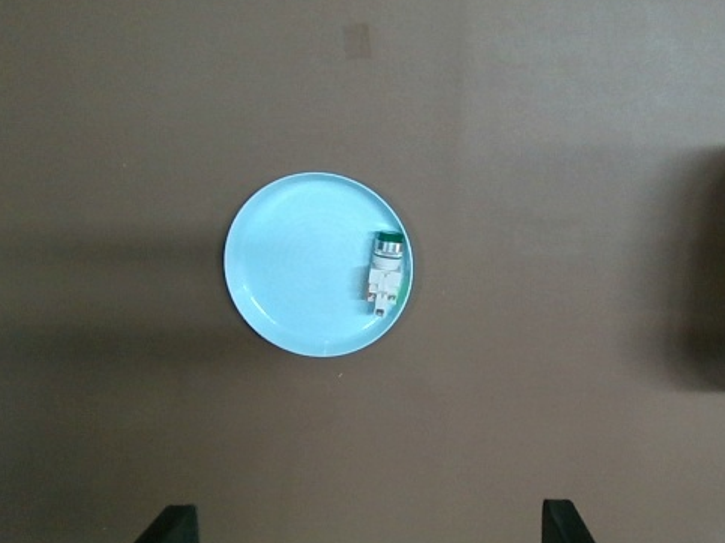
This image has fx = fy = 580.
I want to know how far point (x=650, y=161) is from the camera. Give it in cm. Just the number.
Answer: 54.6
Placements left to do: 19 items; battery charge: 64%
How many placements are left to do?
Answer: There are 19 items left to place.
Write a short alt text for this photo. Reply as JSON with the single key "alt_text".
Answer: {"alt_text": "A small white component with a green top resting on a round light blue plate on a brown surface, seen from above."}
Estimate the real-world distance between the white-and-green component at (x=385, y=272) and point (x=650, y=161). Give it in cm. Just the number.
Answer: 27.9
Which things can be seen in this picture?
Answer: A round light blue plate, a small white-and-green component, a brown surface and two dark gripper tips are in view.
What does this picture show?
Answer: It is an overhead view of a plain brown surface with a light blue plate holding a small white-and-green part near its right edge, with dark gripper tips at the bottom of the frame.
